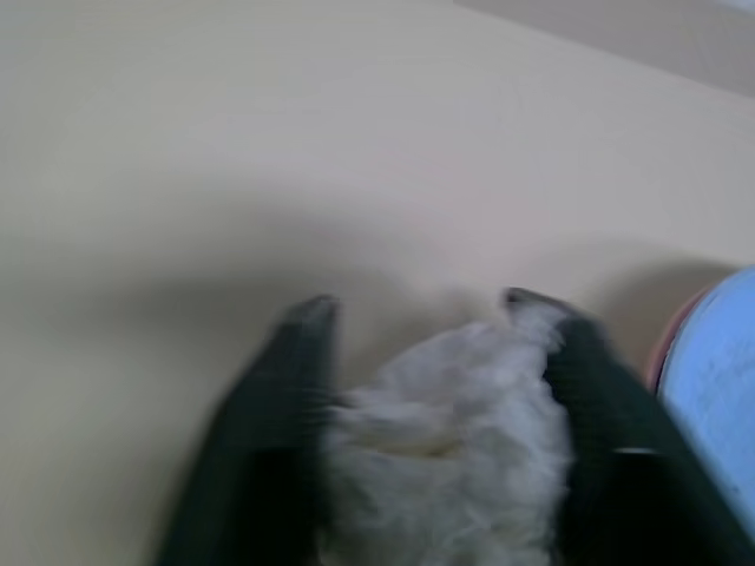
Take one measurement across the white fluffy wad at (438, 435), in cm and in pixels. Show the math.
Real size ≈ 3.4 cm
Edge pixels: (329, 435), (568, 435)
Size in pixels = 568 − 329 = 239 px
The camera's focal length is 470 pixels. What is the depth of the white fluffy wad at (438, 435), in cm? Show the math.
Depth = focal length × real size ÷ size in pixels = 470 × 3.4 ÷ 239 = 6.7 cm
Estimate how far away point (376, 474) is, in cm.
6.4
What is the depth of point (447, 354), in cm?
7.6
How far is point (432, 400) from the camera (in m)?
0.07
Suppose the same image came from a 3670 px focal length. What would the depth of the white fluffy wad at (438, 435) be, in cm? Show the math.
Depth = focal length × real size ÷ size in pixels = 3670 × 3.4 ÷ 239 = 52.2 cm
